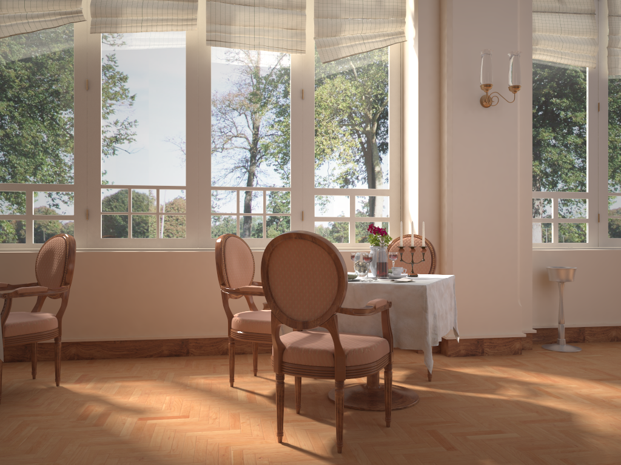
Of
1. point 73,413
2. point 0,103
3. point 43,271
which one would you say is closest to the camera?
point 73,413

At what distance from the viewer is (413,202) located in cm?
429

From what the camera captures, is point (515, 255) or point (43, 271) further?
point (515, 255)

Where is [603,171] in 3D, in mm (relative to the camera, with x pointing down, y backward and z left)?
(-612, -4832, -2629)

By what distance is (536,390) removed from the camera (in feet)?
10.4

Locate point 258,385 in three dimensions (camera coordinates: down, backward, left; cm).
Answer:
(90, -327, 32)

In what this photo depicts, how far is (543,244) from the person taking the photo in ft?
15.5

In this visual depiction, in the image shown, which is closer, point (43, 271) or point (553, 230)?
point (43, 271)

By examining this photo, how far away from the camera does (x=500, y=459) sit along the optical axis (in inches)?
85.7

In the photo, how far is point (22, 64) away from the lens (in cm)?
406

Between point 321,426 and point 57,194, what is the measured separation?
9.15 ft

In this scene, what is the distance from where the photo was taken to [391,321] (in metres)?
2.59

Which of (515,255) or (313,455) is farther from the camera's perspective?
(515,255)

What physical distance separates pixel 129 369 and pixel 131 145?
1711 mm

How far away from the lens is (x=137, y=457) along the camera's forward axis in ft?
7.22

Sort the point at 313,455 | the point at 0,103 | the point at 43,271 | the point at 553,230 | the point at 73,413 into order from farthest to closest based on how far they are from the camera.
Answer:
the point at 553,230
the point at 0,103
the point at 43,271
the point at 73,413
the point at 313,455

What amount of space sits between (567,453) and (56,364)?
9.19 feet

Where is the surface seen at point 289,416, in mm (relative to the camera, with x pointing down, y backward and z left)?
(895, -2711, 105)

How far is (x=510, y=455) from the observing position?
2.23 m

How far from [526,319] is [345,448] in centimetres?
259

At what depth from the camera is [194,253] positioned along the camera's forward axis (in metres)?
4.10

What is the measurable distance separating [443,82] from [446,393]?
2.36 metres

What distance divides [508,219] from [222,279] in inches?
89.8
